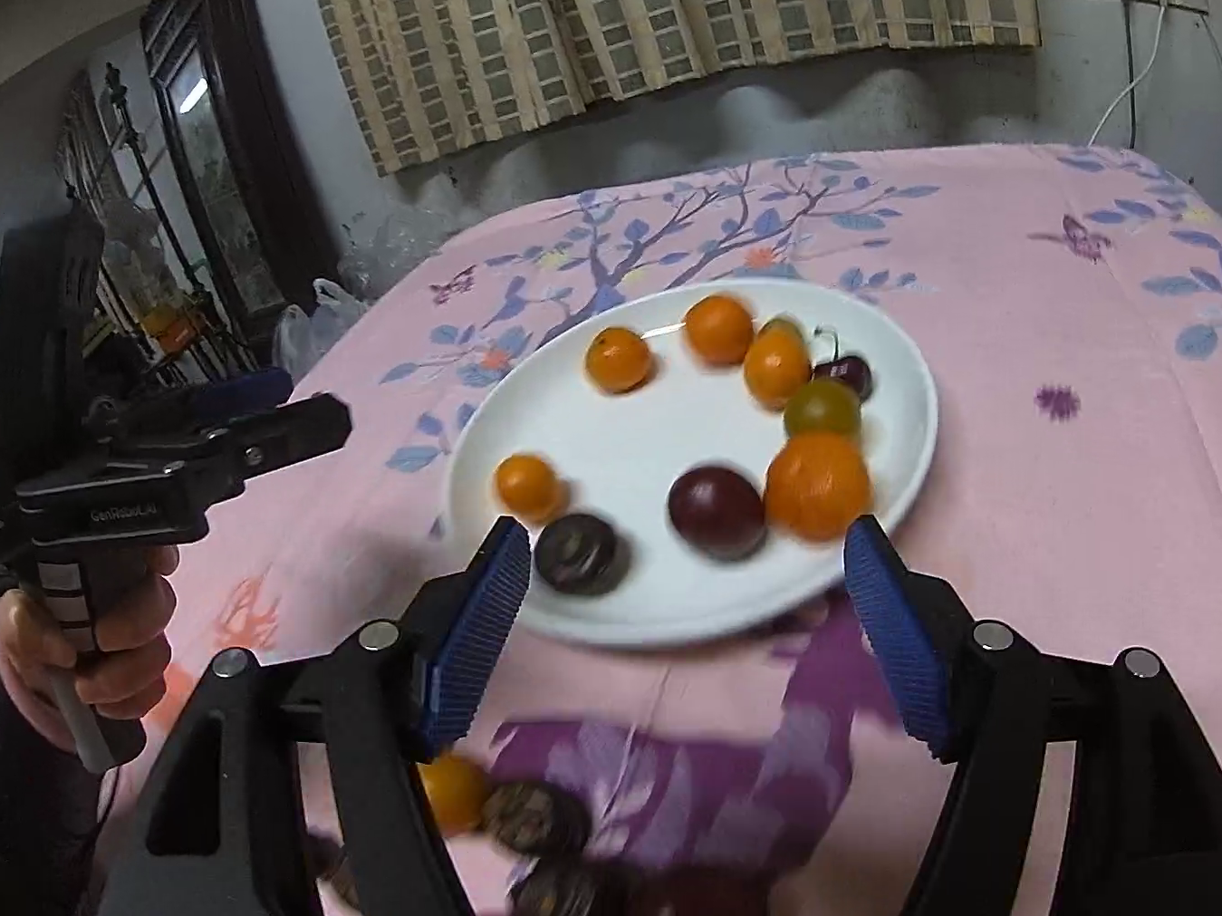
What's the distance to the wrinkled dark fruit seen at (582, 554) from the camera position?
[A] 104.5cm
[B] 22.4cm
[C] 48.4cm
[B]
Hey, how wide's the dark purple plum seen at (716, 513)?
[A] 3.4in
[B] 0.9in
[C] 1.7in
[C]
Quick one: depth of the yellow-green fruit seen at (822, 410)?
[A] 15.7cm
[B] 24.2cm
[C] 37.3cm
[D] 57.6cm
[B]
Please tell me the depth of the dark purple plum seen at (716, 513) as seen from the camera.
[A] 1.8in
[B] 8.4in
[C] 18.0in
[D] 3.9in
[B]
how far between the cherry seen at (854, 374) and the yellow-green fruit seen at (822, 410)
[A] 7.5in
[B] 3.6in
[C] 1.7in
[C]
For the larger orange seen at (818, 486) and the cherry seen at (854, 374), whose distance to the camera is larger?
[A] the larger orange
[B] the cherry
[B]
